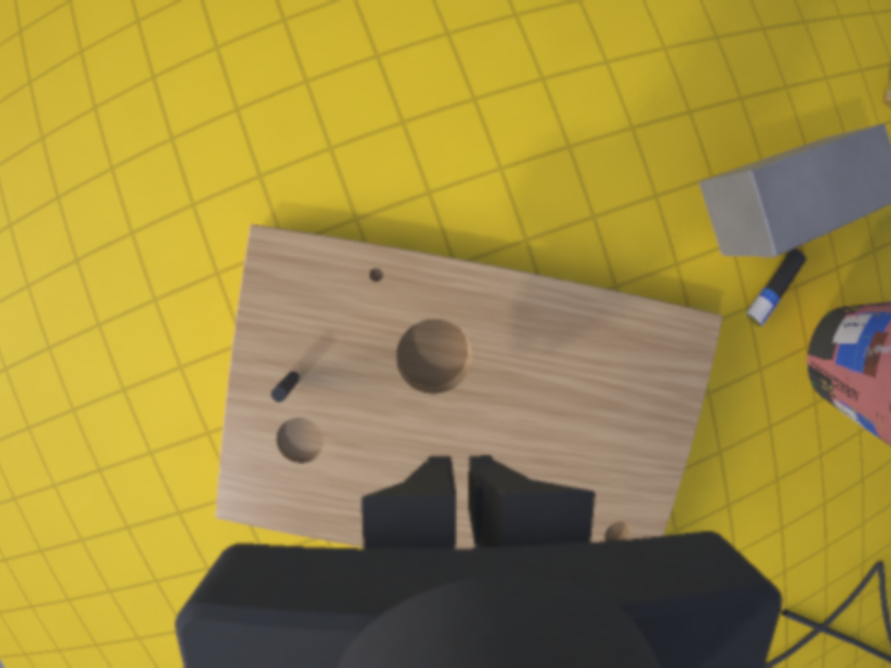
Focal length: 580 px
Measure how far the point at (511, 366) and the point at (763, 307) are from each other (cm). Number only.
13.2
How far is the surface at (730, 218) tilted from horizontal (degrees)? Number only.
90
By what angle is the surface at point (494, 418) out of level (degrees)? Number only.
0
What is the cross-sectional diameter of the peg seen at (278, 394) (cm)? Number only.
0.6
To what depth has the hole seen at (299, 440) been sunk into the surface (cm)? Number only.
0.7
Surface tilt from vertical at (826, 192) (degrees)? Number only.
90
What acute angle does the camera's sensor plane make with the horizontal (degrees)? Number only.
9
